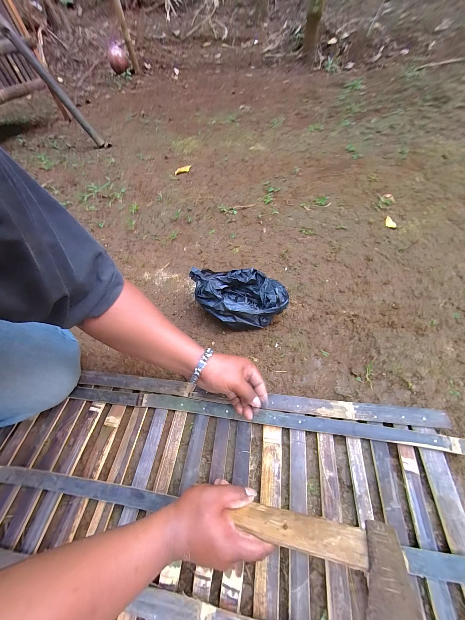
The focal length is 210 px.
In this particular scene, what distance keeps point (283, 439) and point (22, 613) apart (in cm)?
33.9

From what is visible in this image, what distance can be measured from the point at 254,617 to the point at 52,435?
44.1 cm

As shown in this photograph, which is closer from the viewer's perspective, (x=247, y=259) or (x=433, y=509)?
(x=433, y=509)

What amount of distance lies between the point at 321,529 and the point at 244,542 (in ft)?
0.308

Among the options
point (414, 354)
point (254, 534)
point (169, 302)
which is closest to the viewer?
point (254, 534)

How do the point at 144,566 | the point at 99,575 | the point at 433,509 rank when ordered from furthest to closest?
the point at 433,509, the point at 144,566, the point at 99,575

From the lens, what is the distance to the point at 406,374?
431 millimetres

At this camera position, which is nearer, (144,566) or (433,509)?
(144,566)

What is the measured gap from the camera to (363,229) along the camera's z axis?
688 mm

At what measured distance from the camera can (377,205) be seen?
75.0 centimetres

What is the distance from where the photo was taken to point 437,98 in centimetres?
118.0

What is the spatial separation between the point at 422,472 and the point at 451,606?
13.9cm

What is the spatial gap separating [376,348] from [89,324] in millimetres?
555

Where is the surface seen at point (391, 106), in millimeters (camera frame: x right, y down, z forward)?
(907, -1162, 1207)

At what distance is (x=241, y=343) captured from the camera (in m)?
0.502

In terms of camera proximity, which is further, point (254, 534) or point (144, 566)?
point (254, 534)

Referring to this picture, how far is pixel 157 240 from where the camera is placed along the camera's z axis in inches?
29.55

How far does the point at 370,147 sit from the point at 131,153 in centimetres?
129.9

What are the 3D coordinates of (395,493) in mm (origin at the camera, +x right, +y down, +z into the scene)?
(251, 283, 326)

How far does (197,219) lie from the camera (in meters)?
0.794

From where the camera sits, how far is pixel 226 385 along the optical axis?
1.101 ft

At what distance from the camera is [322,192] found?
2.701 ft

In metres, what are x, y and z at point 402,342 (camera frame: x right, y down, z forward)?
(0.381, 0.072, 0.475)
